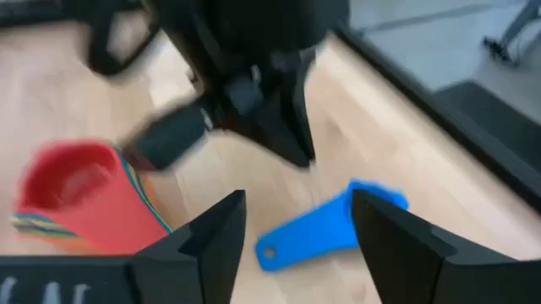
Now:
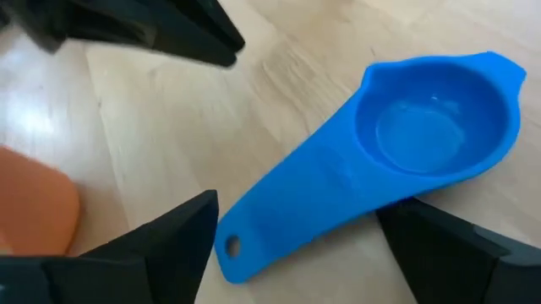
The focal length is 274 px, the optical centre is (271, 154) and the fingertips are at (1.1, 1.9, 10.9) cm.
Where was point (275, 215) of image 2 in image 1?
[298, 240]
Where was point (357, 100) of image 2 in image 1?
[343, 199]
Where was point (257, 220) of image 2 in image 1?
[287, 241]
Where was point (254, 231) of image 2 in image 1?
[283, 247]
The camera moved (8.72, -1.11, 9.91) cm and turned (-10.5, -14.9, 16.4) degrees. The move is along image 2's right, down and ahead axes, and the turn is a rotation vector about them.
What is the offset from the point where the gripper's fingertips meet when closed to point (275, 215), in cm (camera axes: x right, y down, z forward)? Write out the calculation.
Match in image 1: (298, 240)
Lens distortion: small
With the camera's turn undone = (298, 240) rotated by (10.5, 14.9, -16.4) degrees = (388, 170)
Shift in x = 388 - 275 = 113 px
Pixels from centre = 388 - 271 = 117 px
Depth = (focal length × move right - pixels from centre × move ahead) / shift = (274 × 8.72 - 117 × 9.91) / 113 = (2389.28 - 1159.47) / 113 = 1229.81 / 113 = 10.9 cm
Right of the camera = (x - centre x) × depth / focal length = (275 - 271) × 10.9 / 274 = 0.2 cm
Down from the camera = (y - centre y) × depth / focal length = (215 - 154) × 10.9 / 274 = 2.4 cm
Offset = (right, down, depth) - fingertips = (0.2, 2.4, 10.9) - (1.1, 1.9, 10.9) = (-0.9, 0.5, 0.0) cm
Between the fingers? yes
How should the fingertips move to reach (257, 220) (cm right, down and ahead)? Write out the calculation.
Match in image 1: (287, 241)
Lens distortion: small
With the camera's turn undone = (287, 241) rotated by (10.5, 14.9, -16.4) degrees = (376, 174)
Shift in x = 376 - 257 = 119 px
Pixels from centre = 376 - 271 = 105 px
Depth = (focal length × move right - pixels from centre × move ahead) / shift = (274 × 8.72 - 105 × 9.91) / 119 = (2389.28 - 1040.55) / 119 = 1348.73 / 119 = 11.3 cm
Right of the camera = (x - centre x) × depth / focal length = (257 - 271) × 11.3 / 274 = -0.6 cm
Down from the camera = (y - centre y) × depth / focal length = (220 - 154) × 11.3 / 274 = 2.7 cm
Offset = (right, down, depth) - fingertips = (-0.6, 2.7, 11.3) - (1.1, 1.9, 10.9) = (-1.7, 0.8, 0.4) cm
Between the fingers? yes
